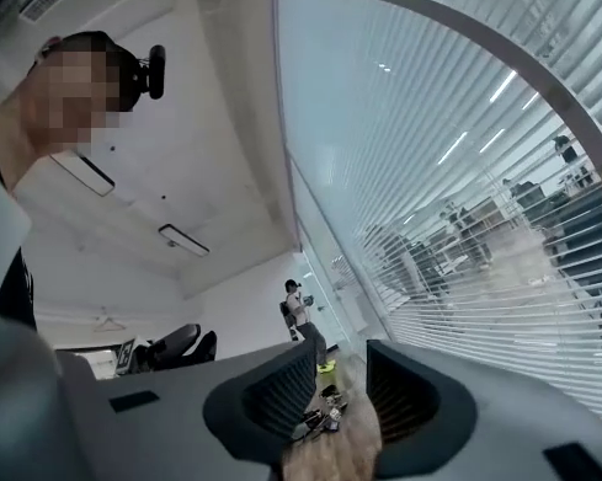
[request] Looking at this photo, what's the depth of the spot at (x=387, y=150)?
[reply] 42.3 cm.
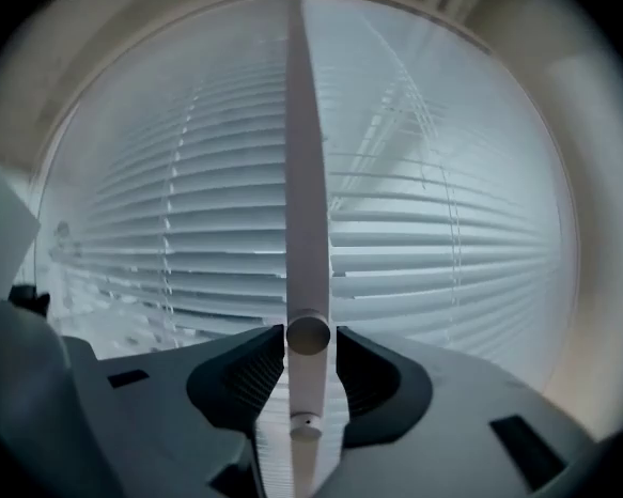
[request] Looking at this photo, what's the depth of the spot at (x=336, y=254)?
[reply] 13.7 cm.
